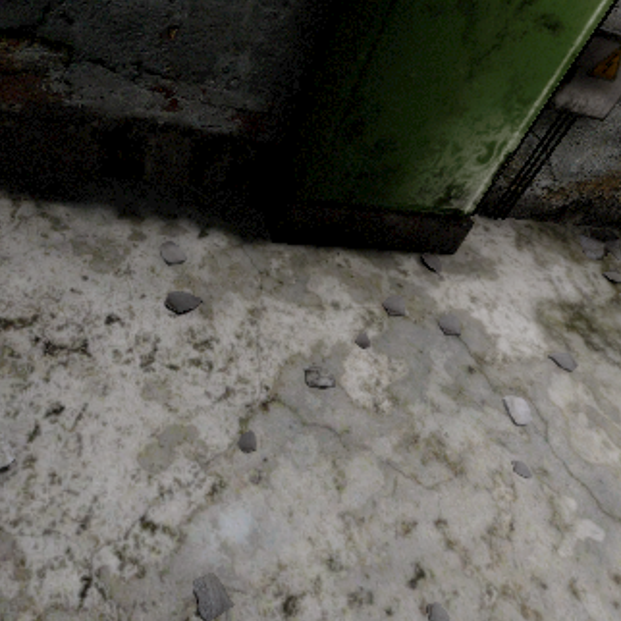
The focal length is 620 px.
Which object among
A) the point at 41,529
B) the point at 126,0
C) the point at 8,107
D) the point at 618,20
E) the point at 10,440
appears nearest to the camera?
the point at 41,529

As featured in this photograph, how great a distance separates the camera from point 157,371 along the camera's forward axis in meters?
2.98

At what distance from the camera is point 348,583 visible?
2602 millimetres

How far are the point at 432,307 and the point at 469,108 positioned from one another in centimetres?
125

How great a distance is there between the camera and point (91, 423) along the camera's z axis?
2689 millimetres

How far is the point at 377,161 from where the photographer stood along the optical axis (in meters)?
3.63

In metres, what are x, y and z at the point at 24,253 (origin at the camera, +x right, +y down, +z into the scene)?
(-1.46, -0.29, 3.17)

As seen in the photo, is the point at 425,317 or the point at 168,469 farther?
the point at 425,317

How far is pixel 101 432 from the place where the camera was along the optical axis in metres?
2.68

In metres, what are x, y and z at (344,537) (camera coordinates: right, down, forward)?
(0.15, 0.99, 2.73)

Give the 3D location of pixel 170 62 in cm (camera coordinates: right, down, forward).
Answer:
(-76, -134, 332)

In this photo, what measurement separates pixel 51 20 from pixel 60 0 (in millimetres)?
111

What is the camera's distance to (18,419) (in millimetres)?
2593

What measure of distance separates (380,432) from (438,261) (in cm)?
160

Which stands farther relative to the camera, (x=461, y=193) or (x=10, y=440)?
(x=461, y=193)

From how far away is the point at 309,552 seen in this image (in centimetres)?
263

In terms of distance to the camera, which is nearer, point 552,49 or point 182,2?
point 182,2

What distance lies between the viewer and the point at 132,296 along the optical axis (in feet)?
10.6

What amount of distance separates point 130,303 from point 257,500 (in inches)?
47.6

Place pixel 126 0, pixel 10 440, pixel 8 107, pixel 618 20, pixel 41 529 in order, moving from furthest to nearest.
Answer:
pixel 618 20
pixel 8 107
pixel 126 0
pixel 10 440
pixel 41 529

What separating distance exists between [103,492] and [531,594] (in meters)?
1.97

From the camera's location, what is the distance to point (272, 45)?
340cm

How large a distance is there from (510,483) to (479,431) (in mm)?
316
